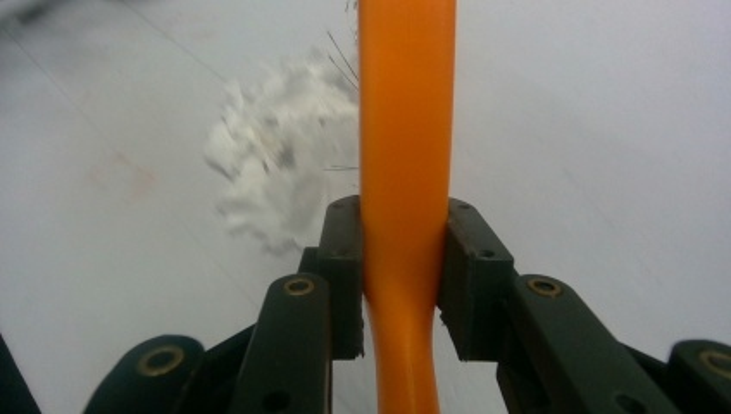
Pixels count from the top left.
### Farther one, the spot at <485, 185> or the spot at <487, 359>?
the spot at <485, 185>

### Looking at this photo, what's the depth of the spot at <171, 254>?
approximately 0.216 metres

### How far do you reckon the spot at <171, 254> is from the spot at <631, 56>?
approximately 0.327 metres

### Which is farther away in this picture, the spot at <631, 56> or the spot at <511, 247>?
the spot at <631, 56>

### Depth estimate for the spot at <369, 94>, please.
approximately 0.084 metres

